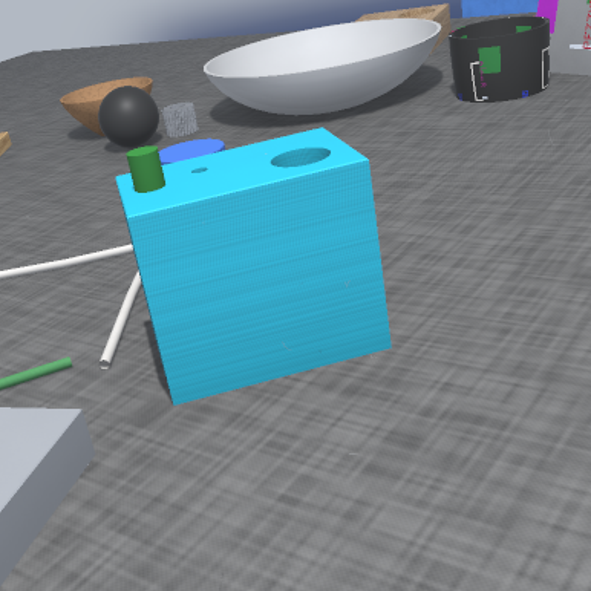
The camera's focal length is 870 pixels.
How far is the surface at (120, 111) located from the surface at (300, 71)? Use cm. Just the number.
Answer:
19.6
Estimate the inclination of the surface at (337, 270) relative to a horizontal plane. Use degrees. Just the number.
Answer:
90
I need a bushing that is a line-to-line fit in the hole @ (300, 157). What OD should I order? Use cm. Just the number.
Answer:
2.3
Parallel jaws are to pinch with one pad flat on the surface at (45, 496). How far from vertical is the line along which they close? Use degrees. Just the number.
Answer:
90
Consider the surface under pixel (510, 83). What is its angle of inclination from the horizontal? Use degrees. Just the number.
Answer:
86
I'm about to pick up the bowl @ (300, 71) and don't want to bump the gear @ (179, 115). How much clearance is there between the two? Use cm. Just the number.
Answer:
2.3
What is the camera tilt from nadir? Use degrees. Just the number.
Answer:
65
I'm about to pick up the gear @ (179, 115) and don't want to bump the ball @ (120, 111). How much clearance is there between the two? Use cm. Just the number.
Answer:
0.5
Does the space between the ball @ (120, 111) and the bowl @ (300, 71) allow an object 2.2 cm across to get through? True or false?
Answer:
True.
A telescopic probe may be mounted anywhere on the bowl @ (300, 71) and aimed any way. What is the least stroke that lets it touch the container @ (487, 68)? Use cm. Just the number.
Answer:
1.2
